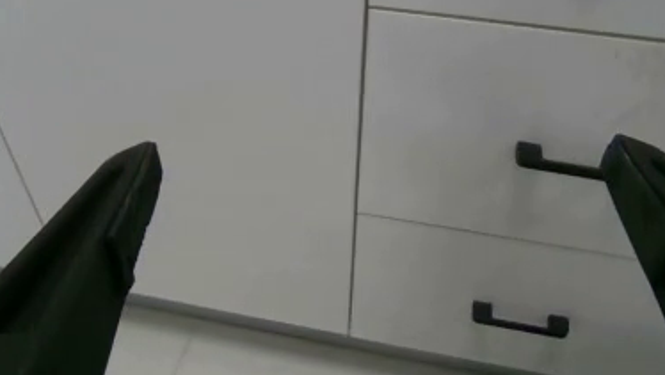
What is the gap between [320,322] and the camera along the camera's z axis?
0.694 meters

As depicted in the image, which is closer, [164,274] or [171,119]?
[171,119]

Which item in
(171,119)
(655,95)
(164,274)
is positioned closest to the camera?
(655,95)

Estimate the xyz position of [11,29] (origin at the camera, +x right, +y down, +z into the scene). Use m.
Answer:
(-0.290, -0.143, 0.541)

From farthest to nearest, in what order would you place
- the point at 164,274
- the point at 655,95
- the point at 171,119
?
the point at 164,274 > the point at 171,119 > the point at 655,95

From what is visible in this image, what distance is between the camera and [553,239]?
533mm

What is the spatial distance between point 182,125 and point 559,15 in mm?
342

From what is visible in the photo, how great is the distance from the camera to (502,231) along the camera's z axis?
21.37 inches

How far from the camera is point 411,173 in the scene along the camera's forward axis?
1.728ft

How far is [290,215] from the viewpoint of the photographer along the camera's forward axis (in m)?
0.597

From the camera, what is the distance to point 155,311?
82.5 cm

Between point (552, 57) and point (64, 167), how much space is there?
0.501 meters

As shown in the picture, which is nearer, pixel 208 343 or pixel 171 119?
pixel 171 119

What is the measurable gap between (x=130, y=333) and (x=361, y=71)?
0.534 metres

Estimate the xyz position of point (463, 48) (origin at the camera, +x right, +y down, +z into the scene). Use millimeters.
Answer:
(100, -104, 443)

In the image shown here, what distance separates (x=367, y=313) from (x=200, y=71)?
1.064 ft

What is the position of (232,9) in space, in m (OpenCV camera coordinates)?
(-0.079, -0.141, 0.472)

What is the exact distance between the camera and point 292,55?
484 millimetres

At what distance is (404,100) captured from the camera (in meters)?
0.483

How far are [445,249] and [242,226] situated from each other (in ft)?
0.698

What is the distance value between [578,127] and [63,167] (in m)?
0.517

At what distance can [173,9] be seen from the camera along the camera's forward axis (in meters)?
0.486

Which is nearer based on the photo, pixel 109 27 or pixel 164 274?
pixel 109 27
